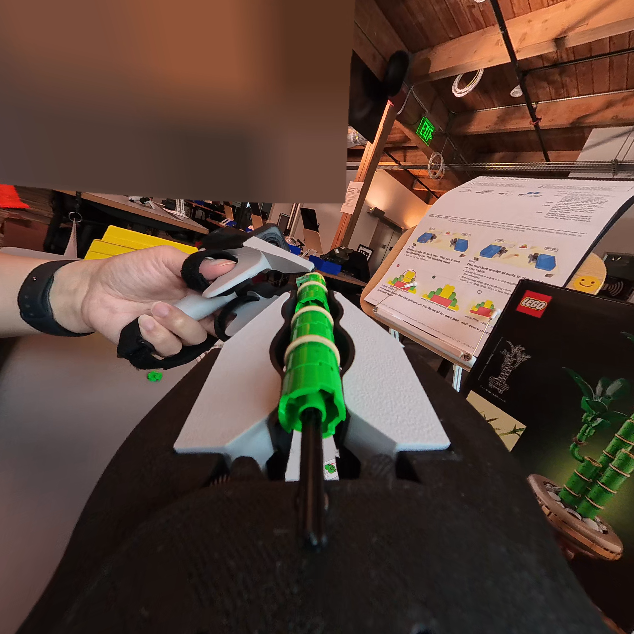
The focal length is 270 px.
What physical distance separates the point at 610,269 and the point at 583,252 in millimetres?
4153

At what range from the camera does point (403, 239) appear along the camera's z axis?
59.3 cm

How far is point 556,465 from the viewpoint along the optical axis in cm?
25.0

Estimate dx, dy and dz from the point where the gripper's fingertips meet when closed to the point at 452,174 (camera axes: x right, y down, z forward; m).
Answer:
(2.455, -2.560, 4.650)

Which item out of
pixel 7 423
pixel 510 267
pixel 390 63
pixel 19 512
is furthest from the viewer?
pixel 390 63

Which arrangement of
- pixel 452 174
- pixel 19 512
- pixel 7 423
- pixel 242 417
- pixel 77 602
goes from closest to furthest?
1. pixel 77 602
2. pixel 242 417
3. pixel 19 512
4. pixel 7 423
5. pixel 452 174

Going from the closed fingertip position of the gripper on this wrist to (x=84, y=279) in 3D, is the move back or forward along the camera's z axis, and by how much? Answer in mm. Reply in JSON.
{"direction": "forward", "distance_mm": 61}

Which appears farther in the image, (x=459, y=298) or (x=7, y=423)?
(x=459, y=298)

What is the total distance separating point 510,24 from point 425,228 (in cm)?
361.9

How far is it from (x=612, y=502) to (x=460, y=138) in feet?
18.635

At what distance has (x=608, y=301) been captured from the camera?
0.795ft

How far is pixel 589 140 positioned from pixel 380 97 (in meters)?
2.791

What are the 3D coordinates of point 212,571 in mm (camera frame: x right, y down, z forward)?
(-16, 40, 42)

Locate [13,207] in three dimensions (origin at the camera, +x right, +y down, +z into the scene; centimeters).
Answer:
(-419.2, -151.8, 367.7)

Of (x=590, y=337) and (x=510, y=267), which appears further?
(x=510, y=267)

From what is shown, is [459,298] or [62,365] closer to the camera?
[62,365]

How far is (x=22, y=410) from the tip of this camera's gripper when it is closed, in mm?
292

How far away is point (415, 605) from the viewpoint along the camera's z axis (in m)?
0.039

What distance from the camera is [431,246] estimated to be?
53.6cm

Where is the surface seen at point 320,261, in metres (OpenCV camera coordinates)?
(0.036, -0.530, 2.520)

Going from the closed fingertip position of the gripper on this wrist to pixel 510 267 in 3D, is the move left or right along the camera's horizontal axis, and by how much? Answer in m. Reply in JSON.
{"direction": "right", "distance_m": 0.313}

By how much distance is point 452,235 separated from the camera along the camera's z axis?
517 mm

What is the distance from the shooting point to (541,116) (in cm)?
333.6

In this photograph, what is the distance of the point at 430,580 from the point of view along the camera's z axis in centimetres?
4.1

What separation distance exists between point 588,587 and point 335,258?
2437 millimetres

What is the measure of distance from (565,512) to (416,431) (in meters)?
0.300

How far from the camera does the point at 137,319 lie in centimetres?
20.4
